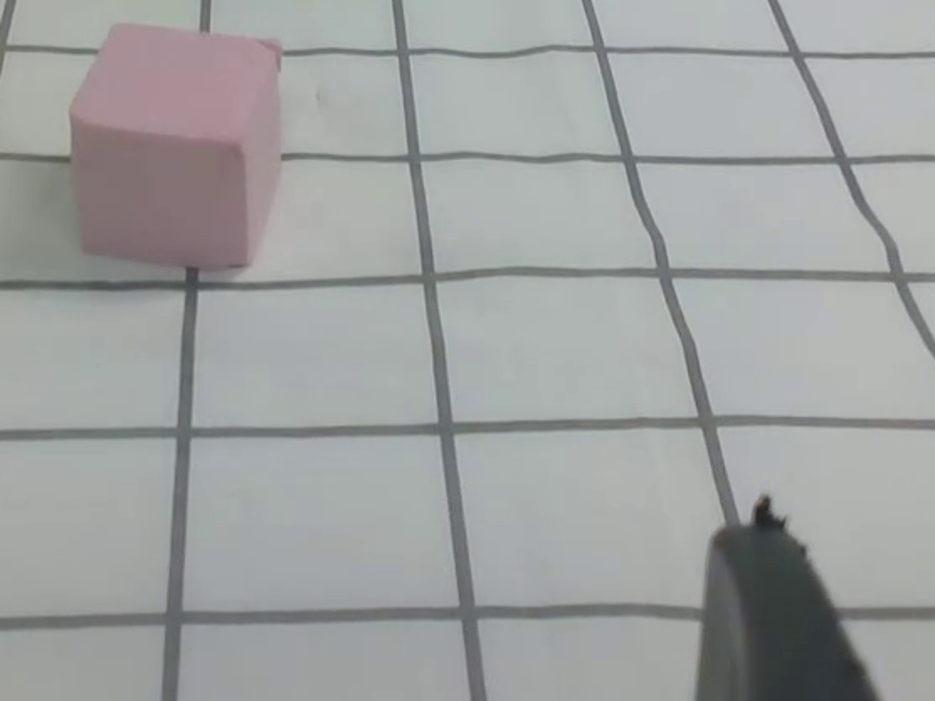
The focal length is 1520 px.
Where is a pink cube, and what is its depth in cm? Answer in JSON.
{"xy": [180, 96], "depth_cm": 29.1}
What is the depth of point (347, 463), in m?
0.270
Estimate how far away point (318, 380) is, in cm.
28.4
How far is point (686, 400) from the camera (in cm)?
28.2
